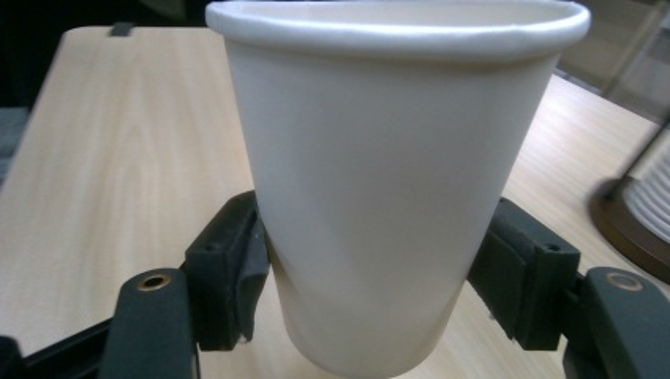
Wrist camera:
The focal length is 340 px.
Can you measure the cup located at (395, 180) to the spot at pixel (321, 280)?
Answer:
28 millimetres
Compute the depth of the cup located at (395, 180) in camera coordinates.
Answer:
53 millimetres
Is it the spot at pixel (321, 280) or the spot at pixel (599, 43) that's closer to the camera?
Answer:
the spot at pixel (321, 280)
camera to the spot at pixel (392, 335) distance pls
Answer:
77 millimetres
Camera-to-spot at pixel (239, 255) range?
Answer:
71 millimetres
